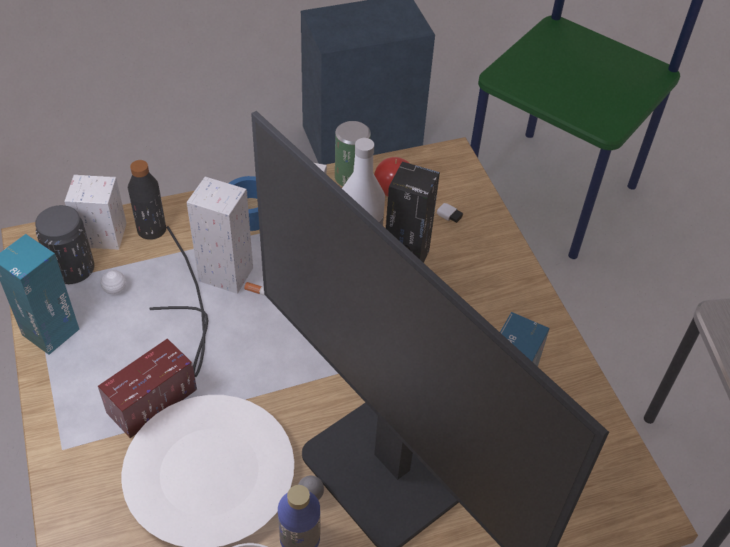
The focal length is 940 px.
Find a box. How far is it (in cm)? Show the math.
Location: (413, 207)
Edges: (387, 208), (434, 214)
Size in pixels = √((434 − 387)² + (214 − 208)²) = 47 px
Real size ≈ 8.3 cm
Distance = focal length × real size ÷ size in pixels = 940 × 8.3 ÷ 47 = 166.0 cm
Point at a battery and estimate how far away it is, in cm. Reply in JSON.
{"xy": [254, 288], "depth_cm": 164.8}
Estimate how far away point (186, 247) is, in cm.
172.2
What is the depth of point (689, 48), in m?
3.481
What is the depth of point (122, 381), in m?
1.436
